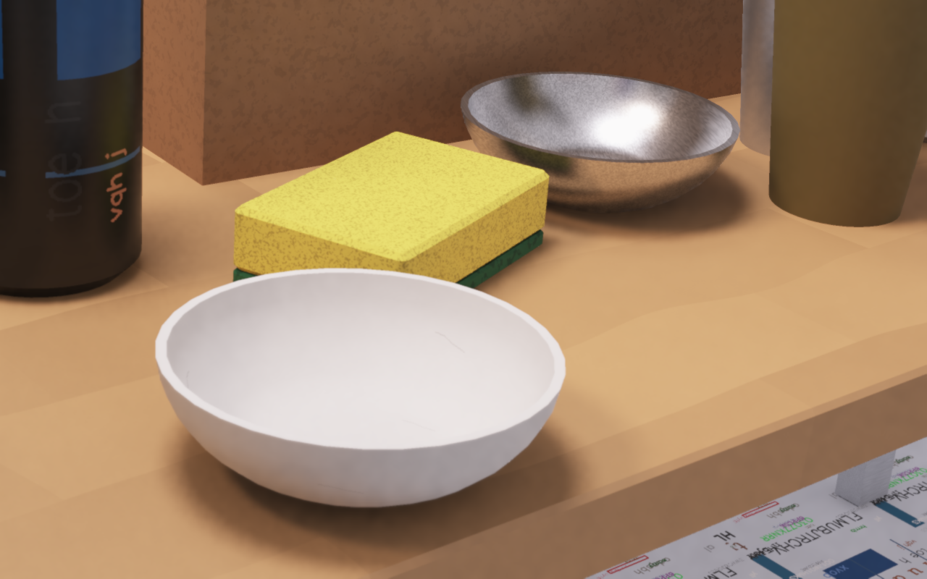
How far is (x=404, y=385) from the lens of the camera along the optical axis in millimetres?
565

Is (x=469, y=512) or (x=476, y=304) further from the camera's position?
(x=476, y=304)

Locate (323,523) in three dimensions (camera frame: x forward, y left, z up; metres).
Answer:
(0.503, 0.038, -0.063)

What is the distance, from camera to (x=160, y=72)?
0.736 m

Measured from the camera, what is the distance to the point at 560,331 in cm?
62.7

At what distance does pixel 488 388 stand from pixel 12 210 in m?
0.168

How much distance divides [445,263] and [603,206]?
108mm

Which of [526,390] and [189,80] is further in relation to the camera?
[189,80]

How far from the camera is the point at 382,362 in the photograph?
57.0 centimetres

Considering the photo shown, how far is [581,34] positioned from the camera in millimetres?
815

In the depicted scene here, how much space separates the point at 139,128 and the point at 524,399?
0.174 metres

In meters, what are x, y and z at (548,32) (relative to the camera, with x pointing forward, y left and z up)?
(0.802, -0.037, 0.111)

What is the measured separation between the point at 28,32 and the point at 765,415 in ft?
0.845

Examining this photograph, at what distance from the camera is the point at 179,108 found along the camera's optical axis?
2.390 feet

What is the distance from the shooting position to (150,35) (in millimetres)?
737

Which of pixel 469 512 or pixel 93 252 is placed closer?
pixel 469 512

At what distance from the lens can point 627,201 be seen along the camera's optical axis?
70.9 centimetres
